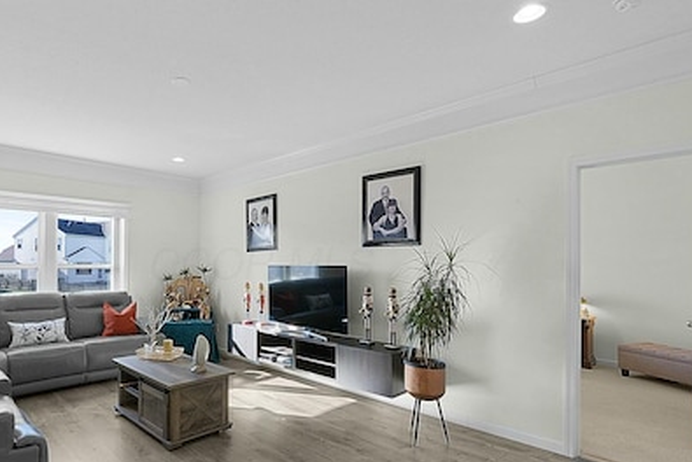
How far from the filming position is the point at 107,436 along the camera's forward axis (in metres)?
2.78

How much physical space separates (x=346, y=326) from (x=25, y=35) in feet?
11.2

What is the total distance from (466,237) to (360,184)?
1.21m

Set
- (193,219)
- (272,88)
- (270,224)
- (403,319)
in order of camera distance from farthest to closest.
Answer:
(193,219) > (270,224) > (403,319) > (272,88)

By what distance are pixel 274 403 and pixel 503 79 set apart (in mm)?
3180

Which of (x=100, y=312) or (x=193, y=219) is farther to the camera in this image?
(x=193, y=219)

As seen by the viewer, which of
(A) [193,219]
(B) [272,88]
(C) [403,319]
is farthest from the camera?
(A) [193,219]

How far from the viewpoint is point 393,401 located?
401cm

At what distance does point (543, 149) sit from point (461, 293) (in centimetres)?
119

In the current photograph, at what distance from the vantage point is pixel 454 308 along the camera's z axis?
3.51m

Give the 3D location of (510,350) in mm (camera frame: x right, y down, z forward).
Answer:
(1171, 915, 3465)

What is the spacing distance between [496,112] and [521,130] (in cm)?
23

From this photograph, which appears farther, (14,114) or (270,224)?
(270,224)

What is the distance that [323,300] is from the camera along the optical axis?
437 cm

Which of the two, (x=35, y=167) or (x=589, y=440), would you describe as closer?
(x=589, y=440)

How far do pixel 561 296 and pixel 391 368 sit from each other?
4.35 feet

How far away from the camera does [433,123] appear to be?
3.94m

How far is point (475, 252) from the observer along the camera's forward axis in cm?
368

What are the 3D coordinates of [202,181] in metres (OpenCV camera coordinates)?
(-2.20, -0.74, 6.23)

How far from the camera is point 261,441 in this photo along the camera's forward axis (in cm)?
295

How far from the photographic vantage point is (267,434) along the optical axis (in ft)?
10.1

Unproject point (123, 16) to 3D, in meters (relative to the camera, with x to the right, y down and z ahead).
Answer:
(-1.17, -1.12, 2.14)

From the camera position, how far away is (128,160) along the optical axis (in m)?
4.93
